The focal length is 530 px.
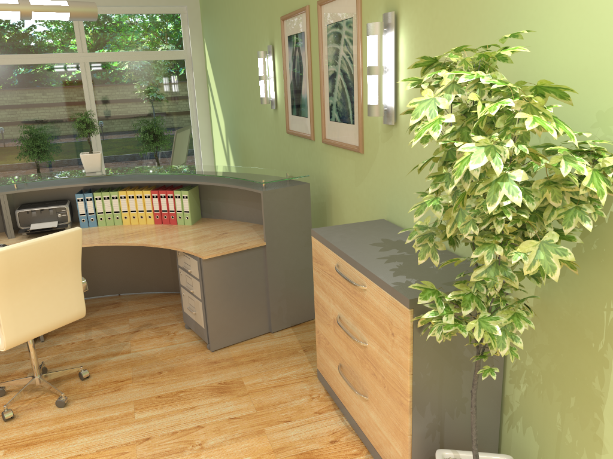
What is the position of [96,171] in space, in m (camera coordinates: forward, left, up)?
(4.39, 1.74, 0.48)

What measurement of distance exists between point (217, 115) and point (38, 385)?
18.5 feet

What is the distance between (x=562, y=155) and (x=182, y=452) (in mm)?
2284

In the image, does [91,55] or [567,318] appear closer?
[567,318]

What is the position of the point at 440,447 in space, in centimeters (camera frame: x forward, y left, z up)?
(227, -58, -93)

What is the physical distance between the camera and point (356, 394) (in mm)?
2608

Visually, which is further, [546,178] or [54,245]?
[54,245]

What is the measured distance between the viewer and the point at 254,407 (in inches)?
120

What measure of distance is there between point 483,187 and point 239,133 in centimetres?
577

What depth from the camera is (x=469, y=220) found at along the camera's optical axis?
5.08 feet

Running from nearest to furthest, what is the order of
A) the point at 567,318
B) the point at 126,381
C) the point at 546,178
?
1. the point at 546,178
2. the point at 567,318
3. the point at 126,381

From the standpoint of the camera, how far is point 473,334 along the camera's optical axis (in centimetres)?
174

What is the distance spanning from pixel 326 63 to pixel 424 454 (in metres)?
2.64

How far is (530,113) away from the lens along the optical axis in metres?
1.36

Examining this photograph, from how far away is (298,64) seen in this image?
14.2 feet

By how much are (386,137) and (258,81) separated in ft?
9.61

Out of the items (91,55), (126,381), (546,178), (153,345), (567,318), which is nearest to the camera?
(546,178)

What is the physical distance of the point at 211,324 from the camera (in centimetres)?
364

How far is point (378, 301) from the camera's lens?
2298 millimetres

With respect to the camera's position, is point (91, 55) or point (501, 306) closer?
point (501, 306)

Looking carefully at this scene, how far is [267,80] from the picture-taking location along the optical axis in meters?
5.00

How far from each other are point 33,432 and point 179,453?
0.88 metres

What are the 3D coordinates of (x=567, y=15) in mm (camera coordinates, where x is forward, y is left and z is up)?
(1746, -860, 704)
